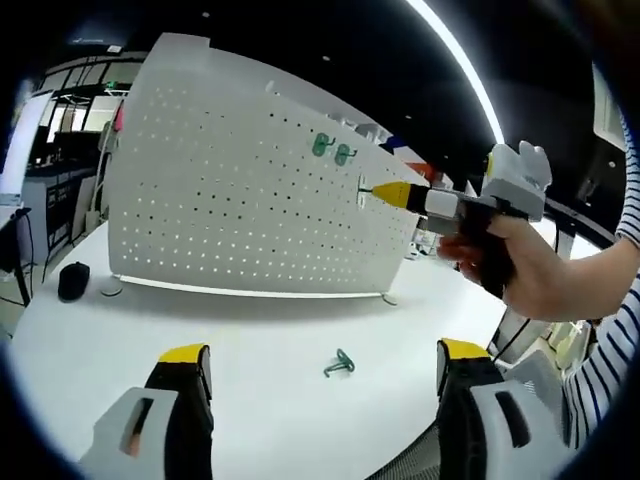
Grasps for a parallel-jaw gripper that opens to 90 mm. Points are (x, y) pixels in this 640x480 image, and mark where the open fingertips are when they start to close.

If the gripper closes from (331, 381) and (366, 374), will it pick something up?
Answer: No

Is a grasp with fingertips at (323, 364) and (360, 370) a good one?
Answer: No

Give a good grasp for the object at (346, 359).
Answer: [[323, 368], [356, 361]]

